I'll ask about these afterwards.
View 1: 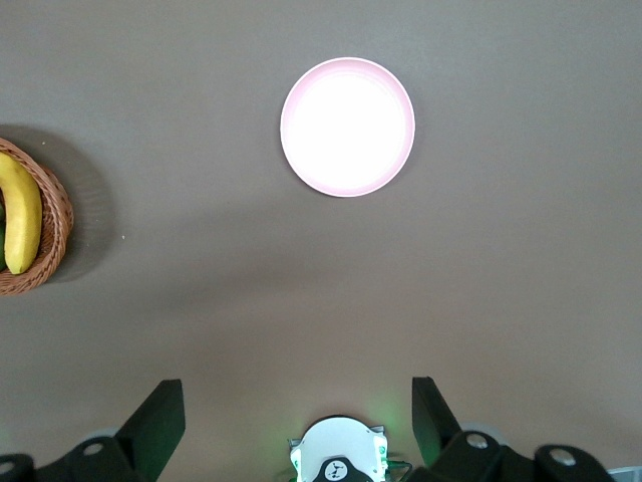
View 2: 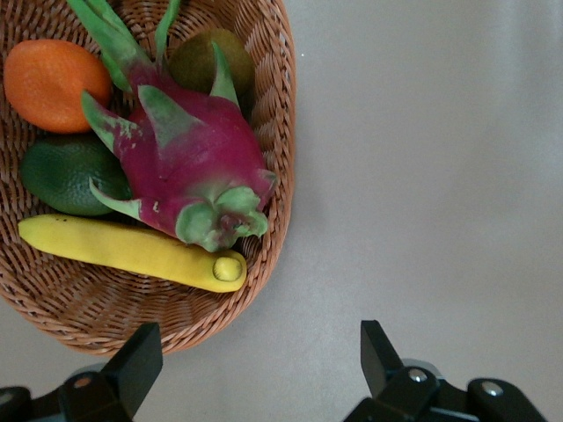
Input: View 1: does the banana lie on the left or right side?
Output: left
